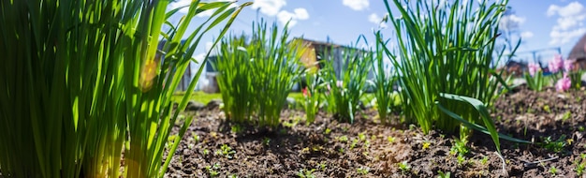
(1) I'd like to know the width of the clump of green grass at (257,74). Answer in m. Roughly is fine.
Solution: About 0.3 metres.
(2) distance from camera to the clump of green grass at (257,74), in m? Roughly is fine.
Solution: About 2.0 metres.
